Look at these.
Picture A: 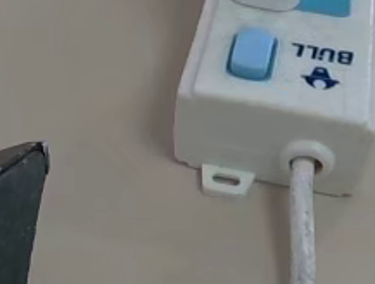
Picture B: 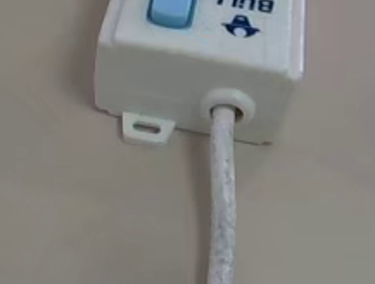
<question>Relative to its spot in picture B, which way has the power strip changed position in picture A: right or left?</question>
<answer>right</answer>
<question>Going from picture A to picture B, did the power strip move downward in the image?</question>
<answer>no</answer>
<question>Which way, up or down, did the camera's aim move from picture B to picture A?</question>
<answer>up</answer>
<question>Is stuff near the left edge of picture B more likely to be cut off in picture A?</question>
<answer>no</answer>
